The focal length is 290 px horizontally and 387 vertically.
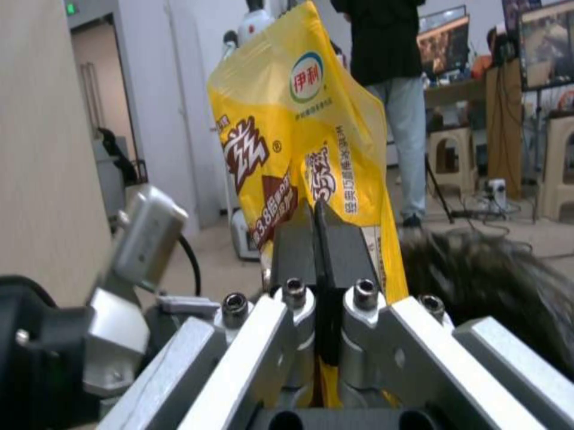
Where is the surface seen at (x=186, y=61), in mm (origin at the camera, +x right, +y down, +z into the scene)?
(-860, -961, 2460)

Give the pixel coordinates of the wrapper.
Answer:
(299, 137)

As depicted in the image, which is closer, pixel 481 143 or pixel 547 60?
pixel 547 60

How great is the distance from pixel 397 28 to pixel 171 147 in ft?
5.756

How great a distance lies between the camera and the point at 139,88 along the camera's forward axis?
227.5 centimetres

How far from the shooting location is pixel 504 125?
1.982m

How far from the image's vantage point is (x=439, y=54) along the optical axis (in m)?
2.481

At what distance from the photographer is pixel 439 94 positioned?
246.4 cm

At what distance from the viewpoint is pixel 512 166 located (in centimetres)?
195.6

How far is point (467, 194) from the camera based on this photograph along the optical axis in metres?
2.157

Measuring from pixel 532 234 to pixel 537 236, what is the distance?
0.130 feet

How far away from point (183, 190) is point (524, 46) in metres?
2.356

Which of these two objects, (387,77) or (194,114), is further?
(194,114)

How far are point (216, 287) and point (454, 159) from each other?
2.057 metres

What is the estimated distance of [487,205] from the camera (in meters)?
1.847

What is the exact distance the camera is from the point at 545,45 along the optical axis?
1538 millimetres

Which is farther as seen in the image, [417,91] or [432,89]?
[432,89]

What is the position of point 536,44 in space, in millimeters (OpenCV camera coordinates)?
(1315, -674, 1551)
